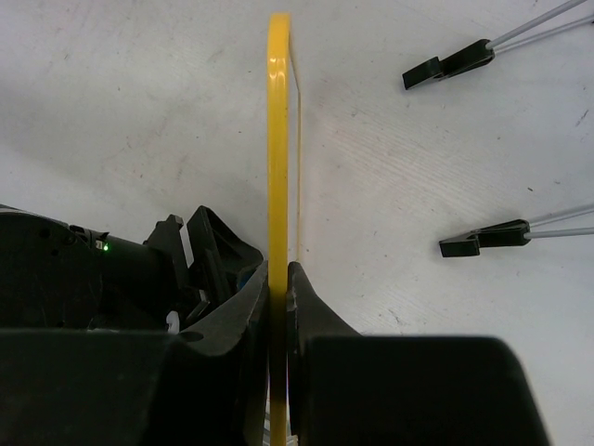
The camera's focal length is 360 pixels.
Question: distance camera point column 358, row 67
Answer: 32 cm

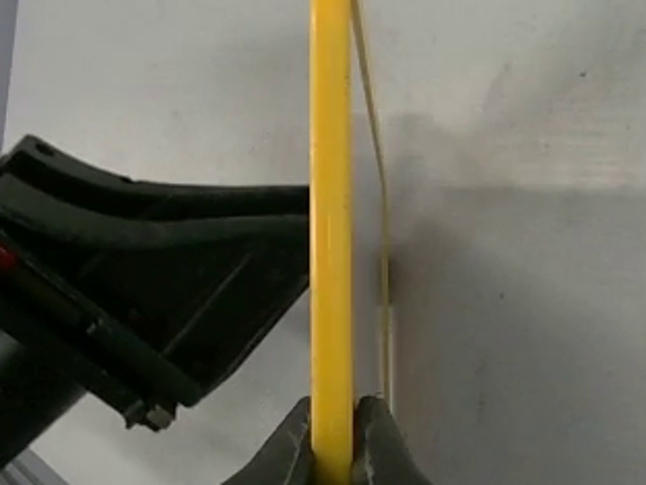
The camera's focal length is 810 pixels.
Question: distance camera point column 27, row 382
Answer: 29 cm

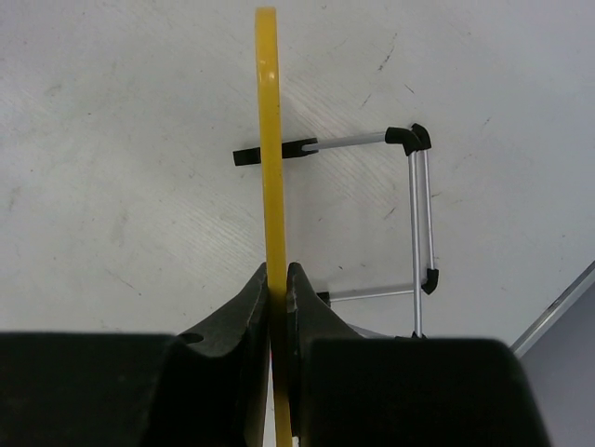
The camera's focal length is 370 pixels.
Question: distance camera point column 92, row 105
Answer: 33 cm

